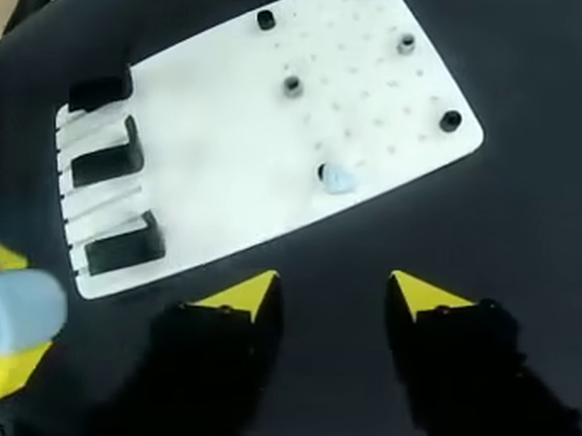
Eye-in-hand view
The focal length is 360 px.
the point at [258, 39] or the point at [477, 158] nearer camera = point at [477, 158]
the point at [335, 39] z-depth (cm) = 22.0
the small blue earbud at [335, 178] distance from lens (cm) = 19.7
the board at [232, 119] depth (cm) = 22.4
